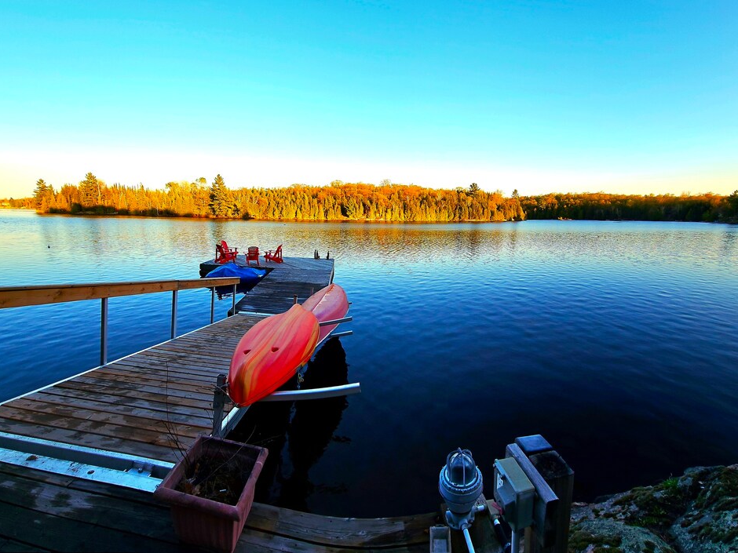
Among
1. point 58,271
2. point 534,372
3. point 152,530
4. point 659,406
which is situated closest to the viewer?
point 152,530

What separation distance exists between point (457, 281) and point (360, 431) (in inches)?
532

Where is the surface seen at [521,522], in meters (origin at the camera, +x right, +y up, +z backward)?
(0.75, -1.22, -1.79)

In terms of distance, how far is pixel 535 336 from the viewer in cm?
1057

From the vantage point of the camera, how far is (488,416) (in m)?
6.48

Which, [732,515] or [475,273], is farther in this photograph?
[475,273]

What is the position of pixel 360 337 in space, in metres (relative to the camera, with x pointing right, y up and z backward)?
(-0.24, -1.79, -10.53)

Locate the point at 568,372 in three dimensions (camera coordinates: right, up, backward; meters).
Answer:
(4.55, -2.19, -8.27)

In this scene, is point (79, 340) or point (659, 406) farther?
point (79, 340)

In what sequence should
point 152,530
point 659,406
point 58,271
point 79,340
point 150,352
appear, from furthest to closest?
point 58,271 > point 79,340 > point 659,406 > point 150,352 > point 152,530

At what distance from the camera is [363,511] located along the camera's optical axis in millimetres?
4426

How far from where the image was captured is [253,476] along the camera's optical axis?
238 cm

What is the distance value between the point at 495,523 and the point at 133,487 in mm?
2620

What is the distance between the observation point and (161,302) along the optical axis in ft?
46.2

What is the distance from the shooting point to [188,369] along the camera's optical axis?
516 cm

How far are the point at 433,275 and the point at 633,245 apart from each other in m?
27.3

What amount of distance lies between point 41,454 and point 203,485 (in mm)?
1803

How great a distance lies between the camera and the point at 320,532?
2.52 m

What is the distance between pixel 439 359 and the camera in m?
9.00

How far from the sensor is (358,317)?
12.6 meters

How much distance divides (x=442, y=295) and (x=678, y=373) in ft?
27.9

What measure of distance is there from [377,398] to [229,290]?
40.5 ft

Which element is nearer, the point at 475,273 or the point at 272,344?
the point at 272,344
